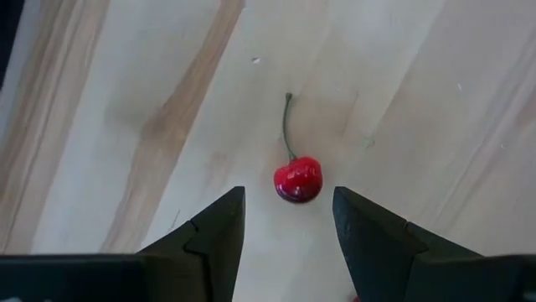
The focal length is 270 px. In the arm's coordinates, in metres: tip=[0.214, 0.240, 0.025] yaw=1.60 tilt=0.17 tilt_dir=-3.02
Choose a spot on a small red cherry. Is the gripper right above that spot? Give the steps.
Small red cherry: at (298, 178)
Spot straight below the gripper: (291, 182)
Gap right in the picture ≈ 0.003 m
Gap up in the picture ≈ 0.002 m
Picture right, in the arm's axes = (cos(yaw), sin(yaw)) = (cos(1.60), sin(1.60)) = (-0.029, 1.000)
Picture up, in the arm's axes = (-sin(yaw), cos(yaw)) = (-1.000, -0.029)
Move = gap right · picture right + gap up · picture up = 0.003 · (-0.029, 1.000) + 0.002 · (-1.000, -0.029) = (-0.002, 0.003) m
Target = tip + move = (0.214, 0.240) + (-0.002, 0.003) = (0.212, 0.243) m
Distance to move = √((-0.002)² + 0.003²) = 0.004 m
Lined up (within 0.02 m)? 0.004 < 0.02, so yes
